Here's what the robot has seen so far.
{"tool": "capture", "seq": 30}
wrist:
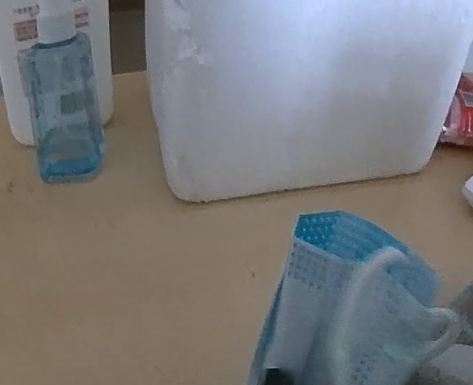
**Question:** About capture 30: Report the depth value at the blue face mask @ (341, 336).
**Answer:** 0.09 m

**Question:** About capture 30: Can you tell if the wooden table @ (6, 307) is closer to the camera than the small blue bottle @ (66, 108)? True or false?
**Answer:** true

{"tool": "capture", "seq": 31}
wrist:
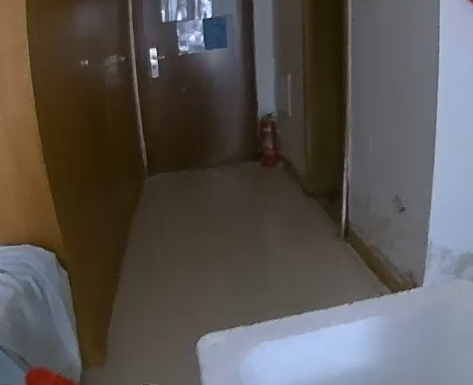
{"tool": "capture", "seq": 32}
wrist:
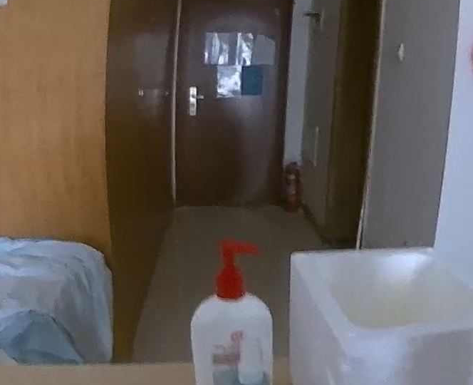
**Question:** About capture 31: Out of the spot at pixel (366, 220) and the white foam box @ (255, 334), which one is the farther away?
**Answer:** the spot at pixel (366, 220)

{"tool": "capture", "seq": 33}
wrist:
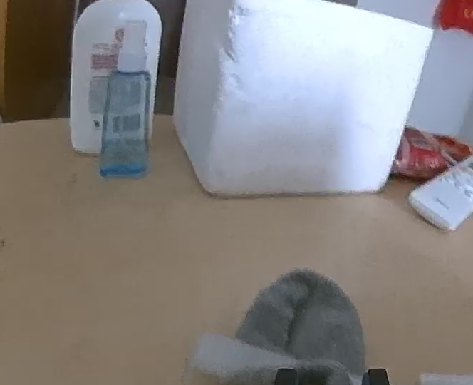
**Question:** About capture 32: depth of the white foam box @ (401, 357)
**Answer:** 0.29 m

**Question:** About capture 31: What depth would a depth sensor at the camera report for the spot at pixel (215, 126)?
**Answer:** 3.82 m

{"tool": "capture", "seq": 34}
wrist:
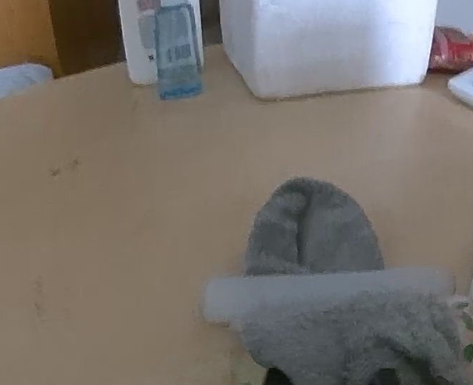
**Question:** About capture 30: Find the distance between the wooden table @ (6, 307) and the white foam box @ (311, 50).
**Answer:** 0.19 m

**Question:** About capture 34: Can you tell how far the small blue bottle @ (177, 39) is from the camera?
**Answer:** 0.38 m

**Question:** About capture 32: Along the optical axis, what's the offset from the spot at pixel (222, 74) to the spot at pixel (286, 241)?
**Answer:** -0.72 m

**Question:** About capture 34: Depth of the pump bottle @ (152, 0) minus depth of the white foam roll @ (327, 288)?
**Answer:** 0.23 m

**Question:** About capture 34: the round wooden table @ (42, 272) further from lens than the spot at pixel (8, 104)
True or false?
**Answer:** false

